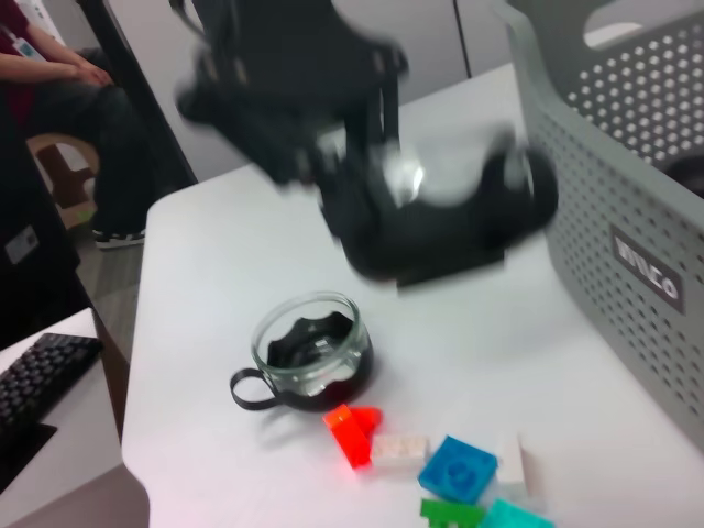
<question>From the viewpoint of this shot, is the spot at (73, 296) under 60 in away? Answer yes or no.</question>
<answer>yes</answer>
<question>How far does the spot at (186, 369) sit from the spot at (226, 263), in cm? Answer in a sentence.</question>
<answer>The distance from the spot at (226, 263) to the spot at (186, 369) is 13.1 cm.</answer>
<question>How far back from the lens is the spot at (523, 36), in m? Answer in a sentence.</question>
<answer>The spot at (523, 36) has a depth from the camera of 0.333 m.</answer>
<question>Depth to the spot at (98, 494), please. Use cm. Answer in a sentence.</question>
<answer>The distance between the lens and the spot at (98, 494) is 73.4 cm.</answer>
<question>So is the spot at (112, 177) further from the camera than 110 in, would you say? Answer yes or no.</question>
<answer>no</answer>
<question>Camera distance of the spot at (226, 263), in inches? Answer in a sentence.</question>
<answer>The spot at (226, 263) lies at roughly 24.2 in from the camera.</answer>
